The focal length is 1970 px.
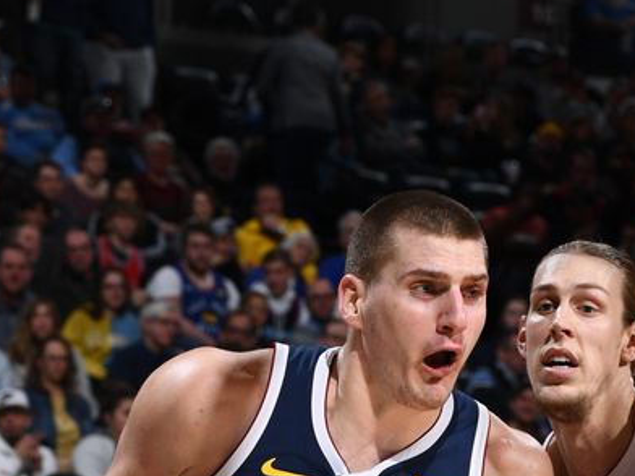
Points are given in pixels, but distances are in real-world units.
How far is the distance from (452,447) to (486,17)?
1379 centimetres

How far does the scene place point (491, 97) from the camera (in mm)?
16810

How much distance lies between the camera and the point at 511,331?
12.6m

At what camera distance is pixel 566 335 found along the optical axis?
4.80 meters

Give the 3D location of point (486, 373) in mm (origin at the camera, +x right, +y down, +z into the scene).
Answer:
(1042, 833, 12137)

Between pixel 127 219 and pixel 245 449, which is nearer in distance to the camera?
pixel 245 449

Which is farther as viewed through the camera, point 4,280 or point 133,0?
point 133,0

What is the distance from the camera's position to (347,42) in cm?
1660

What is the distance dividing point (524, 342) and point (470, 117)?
1159 cm

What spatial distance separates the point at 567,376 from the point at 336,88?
404 inches

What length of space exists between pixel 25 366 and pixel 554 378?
22.1 ft

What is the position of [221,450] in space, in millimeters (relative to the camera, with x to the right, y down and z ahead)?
(-215, 475, 4396)

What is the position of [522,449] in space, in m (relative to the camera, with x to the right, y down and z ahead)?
(0.47, 0.49, 4.55)

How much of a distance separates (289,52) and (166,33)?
7.31 ft

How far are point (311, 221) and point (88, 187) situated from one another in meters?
2.30

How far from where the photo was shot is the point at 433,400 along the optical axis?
14.3 ft

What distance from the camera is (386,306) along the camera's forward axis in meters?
4.35

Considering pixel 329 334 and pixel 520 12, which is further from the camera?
pixel 520 12

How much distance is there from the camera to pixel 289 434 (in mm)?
4432

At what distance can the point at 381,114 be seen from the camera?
609 inches

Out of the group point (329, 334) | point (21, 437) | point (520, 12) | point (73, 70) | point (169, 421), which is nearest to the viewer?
point (169, 421)

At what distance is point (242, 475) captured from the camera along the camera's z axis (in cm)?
439

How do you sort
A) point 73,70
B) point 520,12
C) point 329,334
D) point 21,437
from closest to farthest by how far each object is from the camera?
point 21,437 < point 329,334 < point 73,70 < point 520,12
